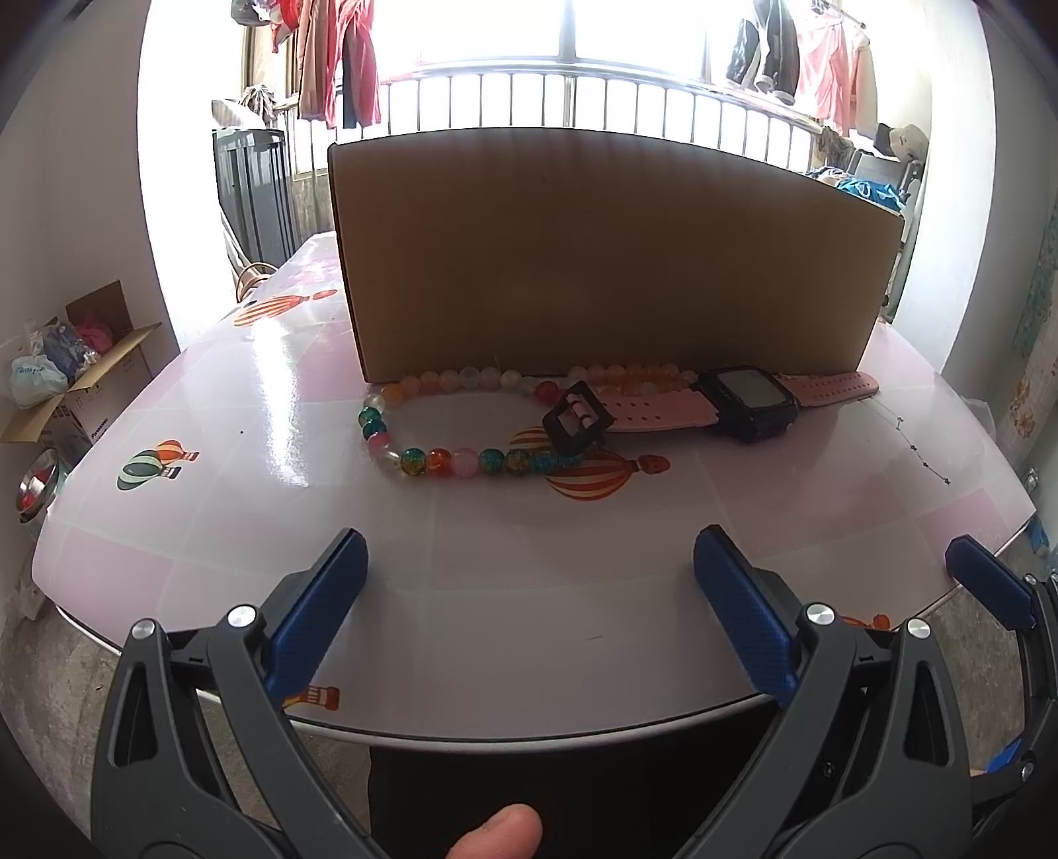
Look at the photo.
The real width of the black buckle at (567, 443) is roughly 2.7 centimetres.
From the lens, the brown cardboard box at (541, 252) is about 17.6 centimetres away.
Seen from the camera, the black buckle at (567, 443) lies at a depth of 16.9 centimetres.
